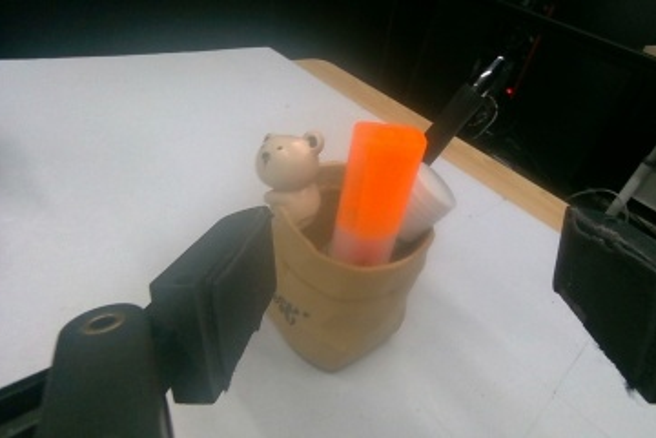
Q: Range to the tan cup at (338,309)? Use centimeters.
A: About 16.8 cm.
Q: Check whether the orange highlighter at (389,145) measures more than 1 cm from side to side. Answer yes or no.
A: yes
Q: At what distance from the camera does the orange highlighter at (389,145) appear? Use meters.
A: It's about 0.126 m away.
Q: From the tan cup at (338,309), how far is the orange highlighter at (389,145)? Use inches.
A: About 3.1 in.
